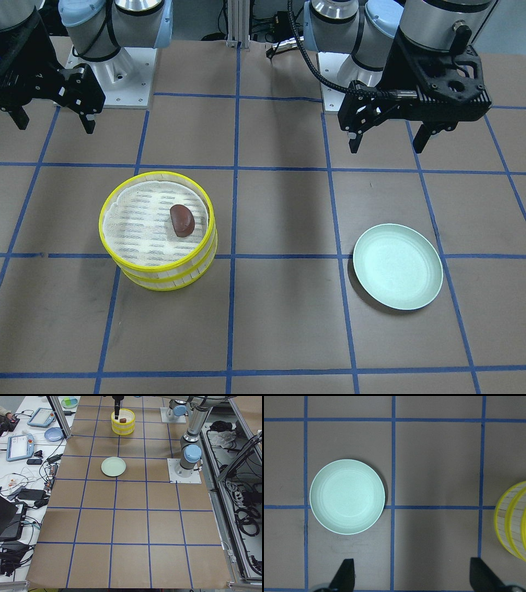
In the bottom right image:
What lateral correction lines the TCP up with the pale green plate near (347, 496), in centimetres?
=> Left: 14.6cm.
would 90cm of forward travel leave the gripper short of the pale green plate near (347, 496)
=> Nope.
